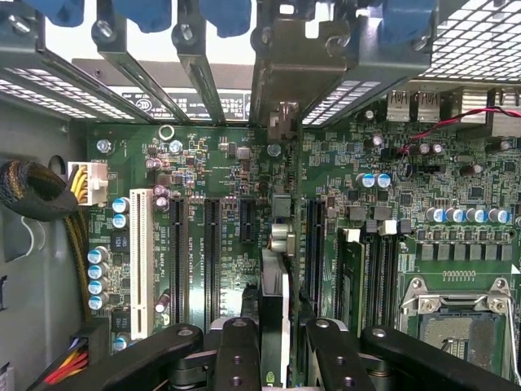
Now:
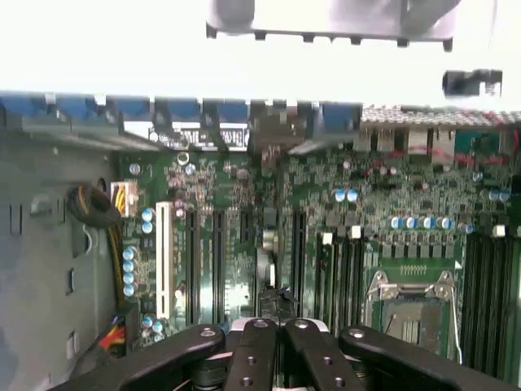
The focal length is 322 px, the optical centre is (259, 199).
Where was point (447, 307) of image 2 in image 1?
[502, 323]
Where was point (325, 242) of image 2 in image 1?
[350, 240]
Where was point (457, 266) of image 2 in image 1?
[514, 272]
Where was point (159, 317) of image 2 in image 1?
[134, 337]
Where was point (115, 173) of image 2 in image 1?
[80, 153]
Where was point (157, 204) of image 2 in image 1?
[132, 190]
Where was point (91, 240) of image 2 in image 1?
[34, 237]
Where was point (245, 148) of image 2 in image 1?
[246, 118]
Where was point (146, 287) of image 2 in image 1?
[119, 298]
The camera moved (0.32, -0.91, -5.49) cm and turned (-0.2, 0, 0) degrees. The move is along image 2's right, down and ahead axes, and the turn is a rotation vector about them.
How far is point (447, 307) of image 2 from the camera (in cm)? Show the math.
Same point in image 1: (502, 323)
Lens distortion: small
Corrected for the turn = (502, 323) rotated by (0.2, 0, 0) degrees = (502, 322)
Shift in x = 502 − 447 = 55 px
Pixels from centre = 502 − 259 = 243 px
Depth = (focal length × move right − pixels from centre × move ahead) / shift = (322 × 0.32 − 243 × (-5.49)) / 55 = (103.04 − (-1334.07)) / 55 = 1437.11 / 55 = 26.1 cm
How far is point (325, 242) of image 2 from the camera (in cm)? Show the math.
Same point in image 1: (350, 240)
Lens distortion: small
Corrected for the turn = (350, 240) rotated by (0.2, 0, 0) degrees = (350, 239)
Shift in x = 350 − 325 = 25 px
Pixels from centre = 350 − 259 = 91 px
Depth = (focal length × move right − pixels from centre × move ahead) / shift = (322 × 0.32 − 91 × (-5.49)) / 25 = (103.04 − (-499.59)) / 25 = 602.63 / 25 = 24.1 cm
